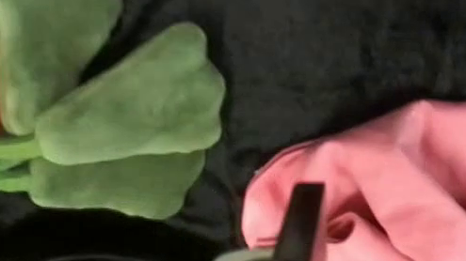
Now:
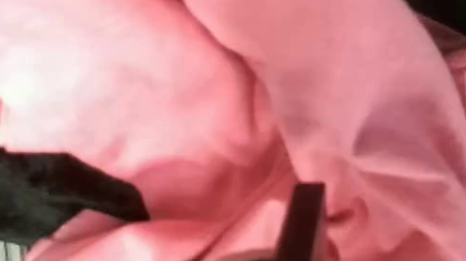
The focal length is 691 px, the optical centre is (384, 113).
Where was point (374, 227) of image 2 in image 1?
out of view
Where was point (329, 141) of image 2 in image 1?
out of view
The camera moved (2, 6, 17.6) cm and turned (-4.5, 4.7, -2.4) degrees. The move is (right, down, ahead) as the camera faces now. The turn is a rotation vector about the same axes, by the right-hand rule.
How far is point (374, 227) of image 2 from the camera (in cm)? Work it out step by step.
Same point in image 1: out of view, so can't triangulate
Estimated depth ≈ 18.3 cm
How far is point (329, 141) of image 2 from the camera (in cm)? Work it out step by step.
Same point in image 1: out of view, so can't triangulate
Estimated depth ≈ 16.7 cm
